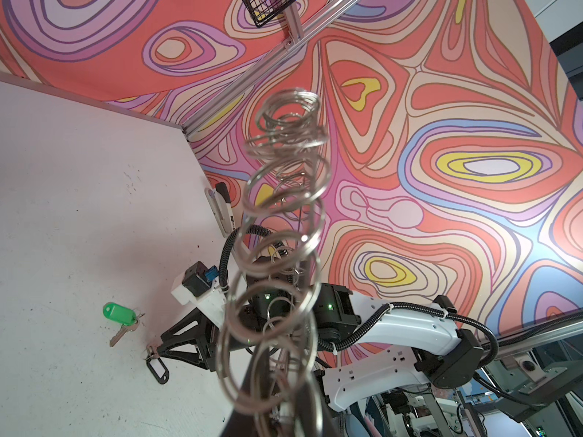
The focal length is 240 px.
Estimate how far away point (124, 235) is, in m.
0.439
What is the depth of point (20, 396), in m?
0.250
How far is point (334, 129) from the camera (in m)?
0.750
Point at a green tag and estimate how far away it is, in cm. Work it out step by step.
Position in the image: (118, 313)
Endpoints: (103, 308), (135, 320)
Size in pixels = √((135 - 103)² + (320 - 308)²) = 34 px
Actual size ≈ 4.9 cm
Distance = focal length × actual size / size in pixels = 240 × 4.9 / 34 = 34.6 cm
